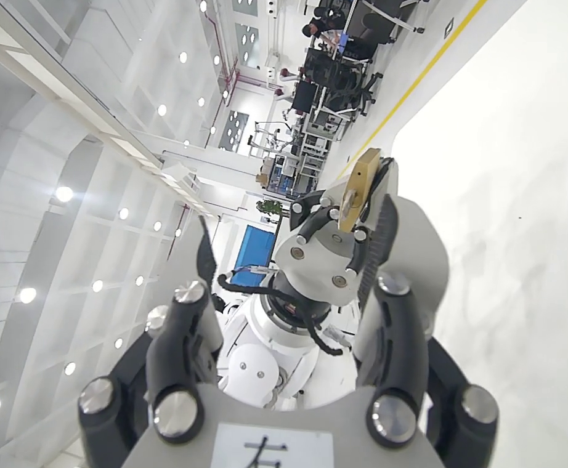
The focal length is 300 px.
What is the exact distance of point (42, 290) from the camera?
4.438 meters

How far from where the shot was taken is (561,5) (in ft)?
0.921

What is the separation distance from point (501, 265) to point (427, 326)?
27.3 centimetres

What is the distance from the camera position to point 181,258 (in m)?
0.115

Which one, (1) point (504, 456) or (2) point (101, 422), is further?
(1) point (504, 456)

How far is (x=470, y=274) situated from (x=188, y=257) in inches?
13.51

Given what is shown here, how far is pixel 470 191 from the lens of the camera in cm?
37.7

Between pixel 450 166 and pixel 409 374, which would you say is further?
pixel 450 166

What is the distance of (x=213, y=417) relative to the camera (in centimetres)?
7.4

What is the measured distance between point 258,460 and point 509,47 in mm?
494

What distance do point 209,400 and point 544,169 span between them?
0.343 metres

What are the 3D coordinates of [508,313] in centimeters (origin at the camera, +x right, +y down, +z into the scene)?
(21.0, 7.4, 28.3)

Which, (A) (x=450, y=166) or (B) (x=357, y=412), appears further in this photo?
(A) (x=450, y=166)

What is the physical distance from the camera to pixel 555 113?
0.270m

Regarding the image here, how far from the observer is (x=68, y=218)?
4591 mm

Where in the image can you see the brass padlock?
(359, 183)

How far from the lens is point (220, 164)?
635.2 centimetres

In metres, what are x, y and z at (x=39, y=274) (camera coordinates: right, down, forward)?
(-3.906, 0.650, 4.403)
